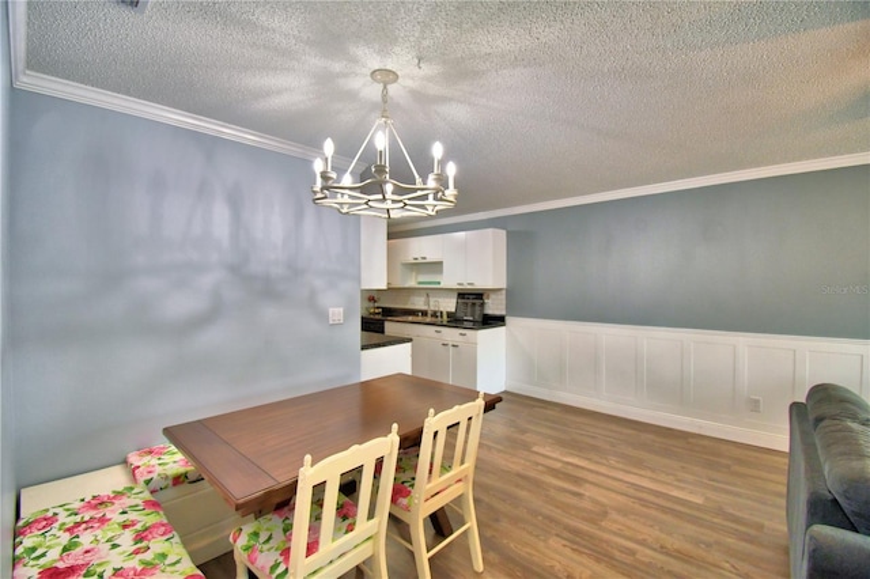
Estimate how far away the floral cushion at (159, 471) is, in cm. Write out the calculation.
Edge pixels: (126, 458), (203, 478)
Actual span: about 39.7 cm
Apparent span = sqrt((203 - 126)^2 + (478 - 458)^2) = 80 px
Focal length: about 390 px
Distance from the camera = focal length * actual span / apparent span = 390 * 39.7 / 80 = 193.5 cm
